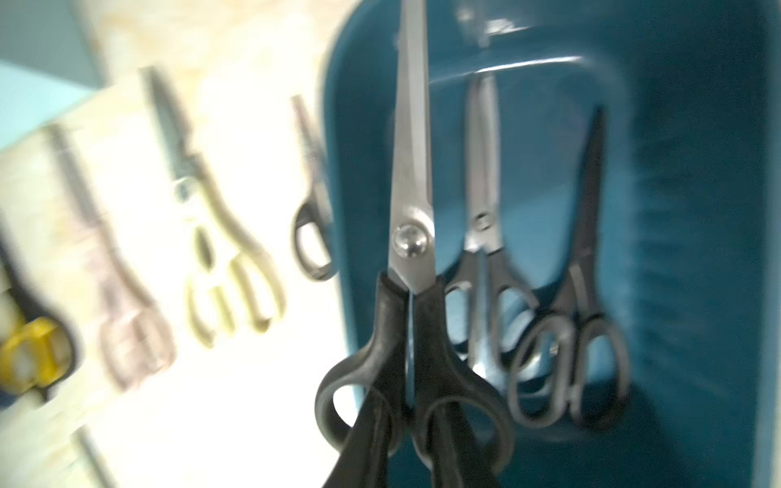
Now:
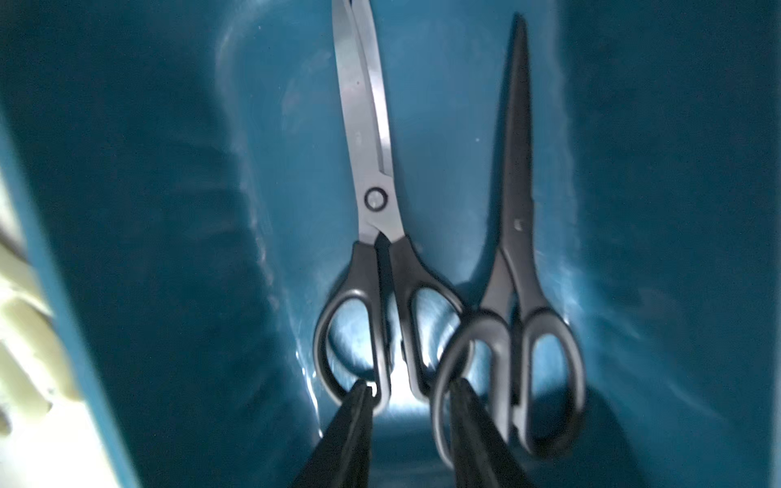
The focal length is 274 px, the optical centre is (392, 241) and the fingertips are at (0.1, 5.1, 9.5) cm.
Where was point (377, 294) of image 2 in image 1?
[475, 288]
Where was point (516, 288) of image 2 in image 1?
[577, 299]
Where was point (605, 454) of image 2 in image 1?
[641, 433]
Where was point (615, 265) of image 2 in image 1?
[661, 287]
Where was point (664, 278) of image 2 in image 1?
[695, 302]
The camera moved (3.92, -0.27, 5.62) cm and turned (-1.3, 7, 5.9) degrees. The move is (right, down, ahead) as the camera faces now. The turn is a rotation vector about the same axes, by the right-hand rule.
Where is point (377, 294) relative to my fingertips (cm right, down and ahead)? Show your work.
Same point in image 1: (475, 288)
Lens distortion: small
With the camera's turn undone = (475, 288) rotated by (1.3, -7, -5.9) degrees = (443, 274)
Disparity in x = 443 - 377 = 66 px
Pixels from centre = 443 - 392 = 51 px
Depth = (focal length * move right - pixels from centre * move ahead) / disparity = (274 * 3.92 - 51 * 5.62) / 66 = (1074.08 - 286.62) / 66 = 787.46 / 66 = 11.9 cm
Right of the camera = (x - centre x) * depth / focal length = (377 - 392) * 11.9 / 274 = -0.7 cm
Down from the camera = (y - centre y) * depth / focal length = (294 - 241) * 11.9 / 274 = 2.3 cm
From the fingertips = (right, down, depth) - fingertips = (-0.7, 2.3, 11.9) - (0.1, 5.1, 9.5) = (-0.8, -2.8, 2.4) cm
Is that point where the fingertips would close? no
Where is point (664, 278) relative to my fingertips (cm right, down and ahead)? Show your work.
Same point in image 1: (695, 302)
Lens distortion: small
With the camera's turn undone = (695, 302) rotated by (1.3, -7, -5.9) degrees = (632, 263)
Disparity in x = 632 - 664 = -32 px
Pixels from centre = 632 - 392 = 240 px
Depth = (focal length * move right - pixels from centre * move ahead) / disparity = (274 * 3.92 - 240 * 5.62) / (-32) = (1074.08 - 1348.8) / (-32) = -274.72 / (-32) = 8.6 cm
Right of the camera = (x - centre x) * depth / focal length = (664 - 392) * 8.6 / 274 = 8.5 cm
Down from the camera = (y - centre y) * depth / focal length = (278 - 241) * 8.6 / 274 = 1.2 cm
From the fingertips = (right, down, depth) - fingertips = (8.5, 1.2, 8.6) - (0.1, 5.1, 9.5) = (8.4, -3.9, -0.9) cm
Is that point where the fingertips would close? no
